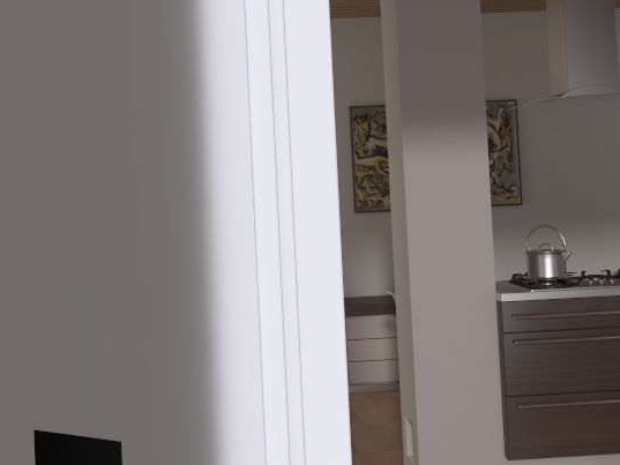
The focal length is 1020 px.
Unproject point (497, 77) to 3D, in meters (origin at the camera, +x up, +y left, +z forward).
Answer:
(1.18, -1.42, 7.79)

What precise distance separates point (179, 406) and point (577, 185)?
23.0 ft

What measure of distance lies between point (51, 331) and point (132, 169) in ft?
0.72

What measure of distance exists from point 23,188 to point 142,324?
0.72ft

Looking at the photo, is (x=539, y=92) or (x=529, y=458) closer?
(x=529, y=458)

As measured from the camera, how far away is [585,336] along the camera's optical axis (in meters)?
4.80

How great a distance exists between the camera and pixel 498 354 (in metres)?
4.85

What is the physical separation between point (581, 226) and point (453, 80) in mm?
3475

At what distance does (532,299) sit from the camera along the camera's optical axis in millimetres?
4771

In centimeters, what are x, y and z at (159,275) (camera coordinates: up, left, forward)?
(-5, 18, 125)

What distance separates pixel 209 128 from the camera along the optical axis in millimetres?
1253

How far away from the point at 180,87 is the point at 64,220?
217 mm

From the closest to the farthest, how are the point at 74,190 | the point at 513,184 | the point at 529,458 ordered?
the point at 74,190 < the point at 529,458 < the point at 513,184

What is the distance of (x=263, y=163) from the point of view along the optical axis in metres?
1.27

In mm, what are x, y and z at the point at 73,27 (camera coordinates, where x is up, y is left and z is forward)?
(252, 291, 1232)

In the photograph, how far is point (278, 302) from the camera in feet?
4.18

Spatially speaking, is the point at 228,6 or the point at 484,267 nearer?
the point at 228,6

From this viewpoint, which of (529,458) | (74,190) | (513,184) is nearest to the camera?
(74,190)

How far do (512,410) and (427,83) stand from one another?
154 cm

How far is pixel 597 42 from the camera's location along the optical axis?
4.91 metres

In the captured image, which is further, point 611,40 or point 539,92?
point 539,92

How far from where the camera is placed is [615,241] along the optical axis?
7925 millimetres

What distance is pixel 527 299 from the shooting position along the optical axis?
4768mm
